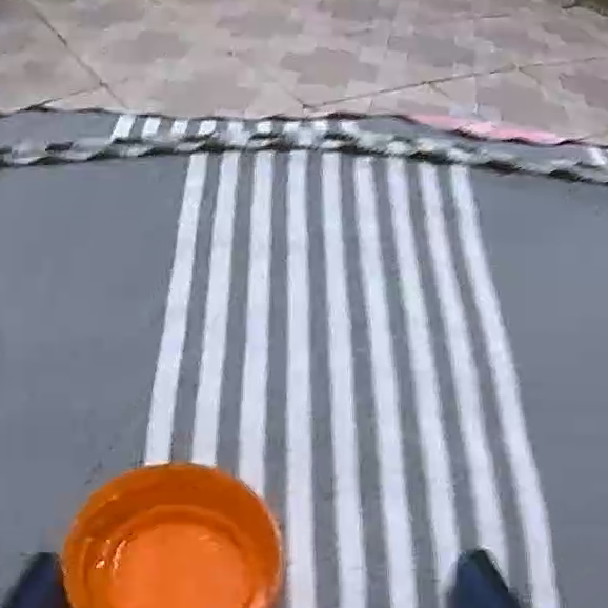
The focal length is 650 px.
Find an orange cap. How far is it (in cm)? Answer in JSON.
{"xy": [171, 574], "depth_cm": 11.8}
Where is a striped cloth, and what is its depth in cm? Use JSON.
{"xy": [339, 345], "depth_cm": 15.7}
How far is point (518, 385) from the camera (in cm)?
15.0
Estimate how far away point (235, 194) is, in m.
0.189
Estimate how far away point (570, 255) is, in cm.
17.8
